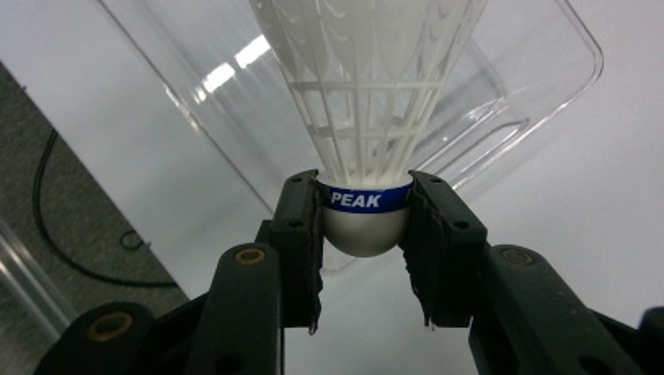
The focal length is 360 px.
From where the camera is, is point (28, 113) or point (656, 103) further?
point (28, 113)

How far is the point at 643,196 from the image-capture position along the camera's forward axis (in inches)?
9.33

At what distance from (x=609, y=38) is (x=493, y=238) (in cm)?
14.9

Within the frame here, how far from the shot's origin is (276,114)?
0.738 ft

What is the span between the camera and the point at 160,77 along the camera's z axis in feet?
0.72

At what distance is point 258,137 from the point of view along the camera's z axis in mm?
226

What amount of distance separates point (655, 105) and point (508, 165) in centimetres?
10.5

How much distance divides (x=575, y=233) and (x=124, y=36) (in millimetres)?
318

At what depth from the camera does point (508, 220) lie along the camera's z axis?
9.24 inches

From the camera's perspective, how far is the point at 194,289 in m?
0.23

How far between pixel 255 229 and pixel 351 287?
74mm

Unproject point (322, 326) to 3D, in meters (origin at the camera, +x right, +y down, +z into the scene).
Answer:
(-0.007, 0.094, 0.237)

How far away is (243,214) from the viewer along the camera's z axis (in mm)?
229

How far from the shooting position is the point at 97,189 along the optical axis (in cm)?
81.4

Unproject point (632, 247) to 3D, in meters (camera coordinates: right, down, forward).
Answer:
(0.204, 0.040, 0.239)

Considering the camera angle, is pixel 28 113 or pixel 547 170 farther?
pixel 28 113
